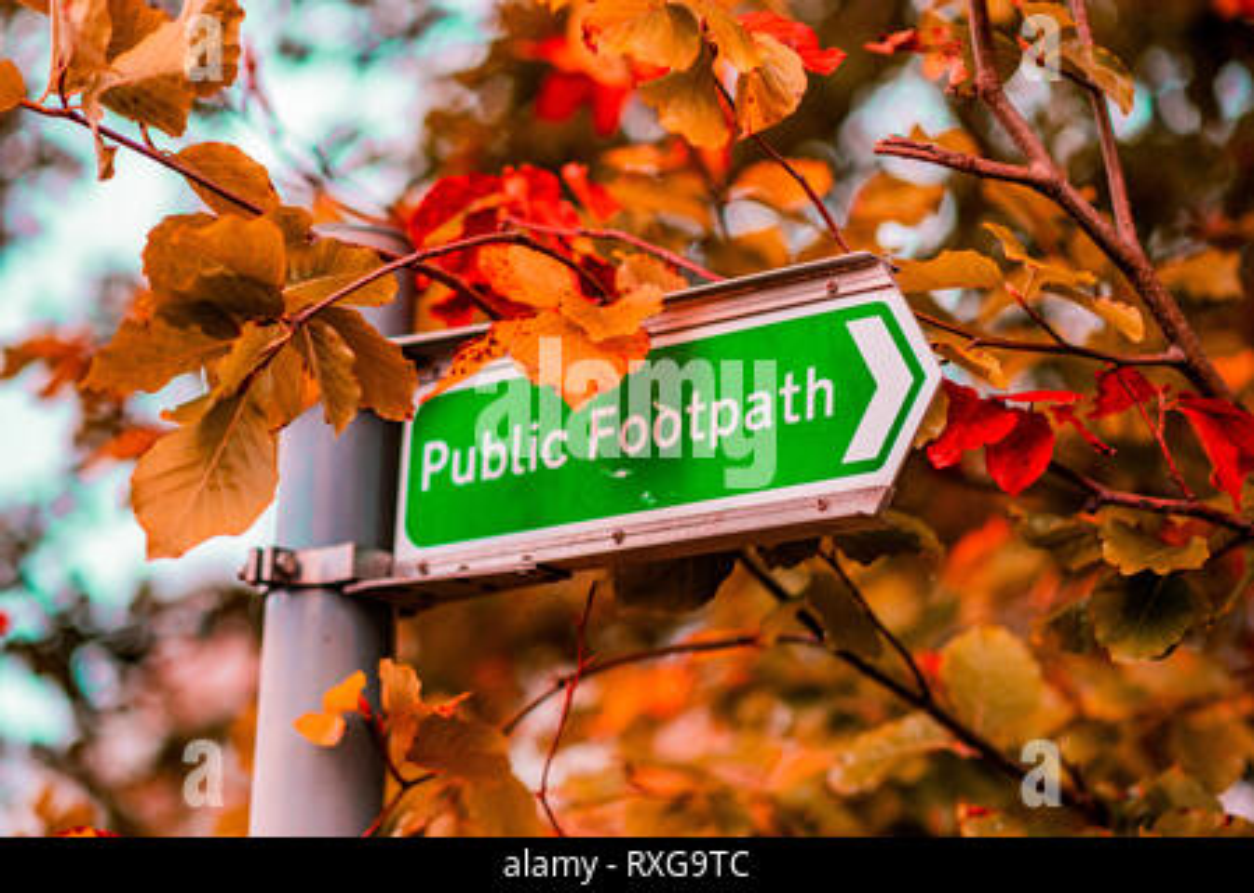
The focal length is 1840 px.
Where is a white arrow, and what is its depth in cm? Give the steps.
Location: (883, 386)
Edge pixels: (872, 456), (881, 319)
Apparent size = sqrt((881 - 872)^2 + (456 - 319)^2) = 137 px
True size ≈ 7.6 cm
Distance = focal length * true size / apparent size = 1840 * 7.6 / 137 = 102.1 cm
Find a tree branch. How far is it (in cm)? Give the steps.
Location: (1054, 347)
Edge pixels: (914, 313), (1182, 366)
Apparent size = sqrt((1182 - 914)^2 + (366 - 313)^2) = 273 px
True size ≈ 16.5 cm
Distance = focal length * true size / apparent size = 1840 * 16.5 / 273 = 111.2 cm
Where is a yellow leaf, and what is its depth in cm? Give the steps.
Location: (205, 478)
Edge pixels: (149, 556), (263, 411)
Apparent size = sqrt((263 - 149)^2 + (556 - 411)^2) = 184 px
True size ≈ 9.7 cm
Distance = focal length * true size / apparent size = 1840 * 9.7 / 184 = 97.0 cm
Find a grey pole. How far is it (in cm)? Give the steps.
Location: (322, 623)
Edge pixels: (300, 835), (406, 277)
Apparent size = sqrt((406 - 300)^2 + (835 - 277)^2) = 568 px
True size ≈ 36.4 cm
Distance = focal length * true size / apparent size = 1840 * 36.4 / 568 = 117.9 cm
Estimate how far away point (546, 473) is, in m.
1.123
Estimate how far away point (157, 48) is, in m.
0.972
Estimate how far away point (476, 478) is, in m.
1.153
